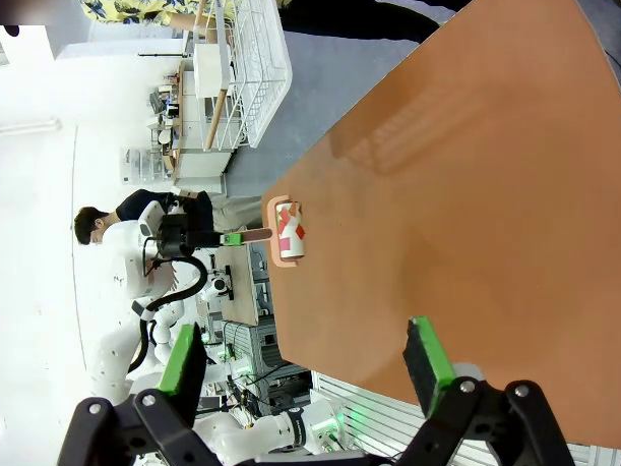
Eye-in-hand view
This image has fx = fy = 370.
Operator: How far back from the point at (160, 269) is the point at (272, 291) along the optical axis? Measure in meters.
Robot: 0.48
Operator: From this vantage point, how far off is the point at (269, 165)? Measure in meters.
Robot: 3.51
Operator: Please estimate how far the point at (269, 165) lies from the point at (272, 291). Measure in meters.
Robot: 2.36
